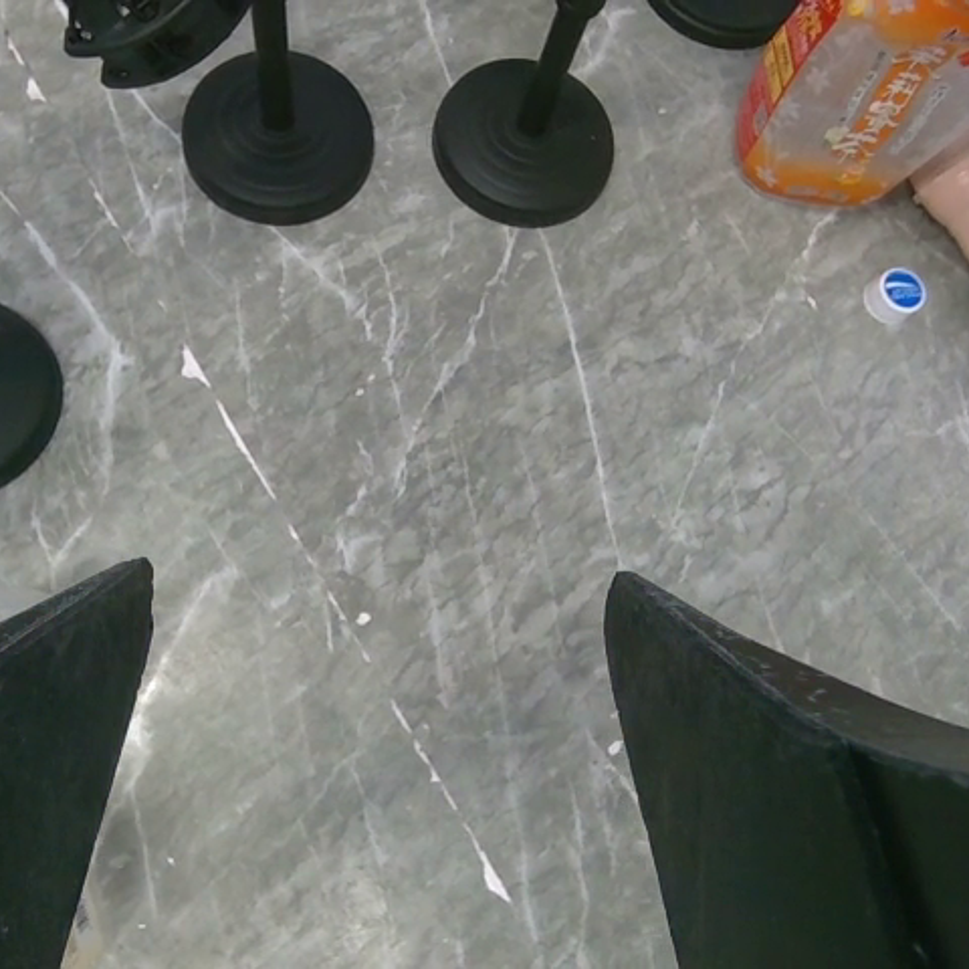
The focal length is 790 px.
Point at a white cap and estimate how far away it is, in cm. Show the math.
Pixel: (899, 293)
Endpoints: (874, 317), (917, 274)
Span in the image = sqrt((917 - 874)^2 + (317 - 274)^2) = 61 px
True span: about 3.5 cm
Distance from the camera = focal length * true span / span in the image = 790 * 3.5 / 61 = 45.3 cm
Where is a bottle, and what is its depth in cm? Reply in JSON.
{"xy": [867, 85], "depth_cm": 40.2}
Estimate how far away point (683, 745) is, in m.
0.105
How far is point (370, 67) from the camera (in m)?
0.481
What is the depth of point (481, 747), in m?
0.391
